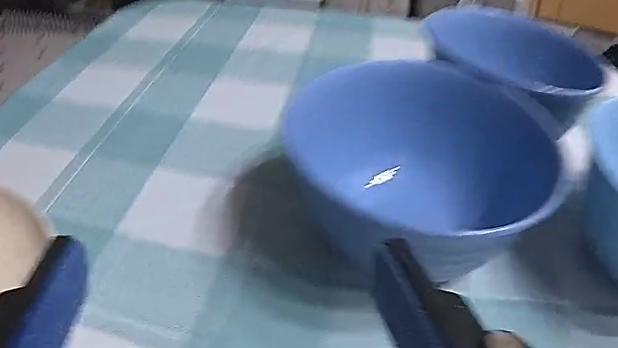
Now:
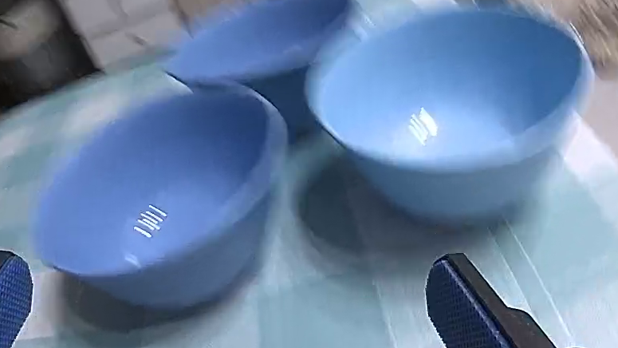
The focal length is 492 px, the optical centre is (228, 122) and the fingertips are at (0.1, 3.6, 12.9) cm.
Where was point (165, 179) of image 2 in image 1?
[414, 149]
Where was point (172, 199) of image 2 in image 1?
[409, 169]
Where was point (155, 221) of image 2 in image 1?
[387, 185]
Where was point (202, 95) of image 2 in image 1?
[486, 83]
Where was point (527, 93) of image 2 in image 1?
out of view
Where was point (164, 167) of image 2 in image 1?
[422, 137]
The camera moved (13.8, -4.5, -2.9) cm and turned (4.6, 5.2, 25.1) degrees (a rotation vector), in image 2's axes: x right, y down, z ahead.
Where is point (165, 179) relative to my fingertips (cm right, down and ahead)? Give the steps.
Match in image 1: (414, 149)
Lens distortion: small
Corrected for the turn = (414, 149) rotated by (-4.6, -5.2, -25.1) degrees = (368, 116)
Shift in x = 368 - 165 = 203 px
Pixels from centre = 368 - 228 = 140 px
Depth = (focal length · move right - pixels from centre · move ahead) / shift = (492 · 13.8 - 140 · (-2.9)) / 203 = (6789.6 - (-406)) / 203 = 7195.6 / 203 = 35.4 cm
Right of the camera = (x - centre x) · depth / focal length = (165 - 228) · 35.4 / 492 = -4.5 cm
Down from the camera = (y - centre y) · depth / focal length = (179 - 122) · 35.4 / 492 = 4.1 cm
From the fingertips = (right, down, depth) - fingertips = (-4.5, 4.1, 35.4) - (0.1, 3.6, 12.9) = (-4.6, 0.5, 22.5) cm
Would closing now pinch that exact spot? no
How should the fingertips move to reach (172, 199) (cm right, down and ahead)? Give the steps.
Match in image 1: (409, 169)
Lens distortion: small
Corrected for the turn = (409, 169) rotated by (-4.6, -5.2, -25.1) degrees = (373, 136)
Shift in x = 373 - 172 = 201 px
Pixels from centre = 373 - 228 = 145 px
Depth = (focal length · move right - pixels from centre · move ahead) / shift = (492 · 13.8 - 145 · (-2.9)) / 201 = (6789.6 - (-420.5)) / 201 = 7210.1 / 201 = 35.9 cm
Right of the camera = (x - centre x) · depth / focal length = (172 - 228) · 35.9 / 492 = -4.1 cm
Down from the camera = (y - centre y) · depth / focal length = (199 - 122) · 35.9 / 492 = 5.6 cm
From the fingertips = (right, down, depth) - fingertips = (-4.1, 5.6, 35.9) - (0.1, 3.6, 12.9) = (-4.2, 2.0, 23.0) cm
Would closing now pinch that exact spot? no
